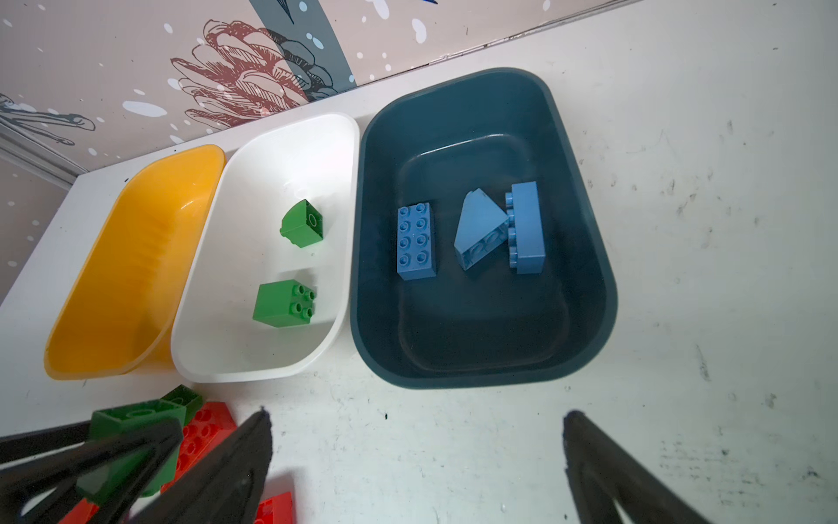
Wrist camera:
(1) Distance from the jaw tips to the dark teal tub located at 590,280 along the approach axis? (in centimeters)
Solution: About 9.5 centimeters.
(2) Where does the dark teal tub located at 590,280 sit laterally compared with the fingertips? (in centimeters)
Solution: Something like 11.0 centimeters right.
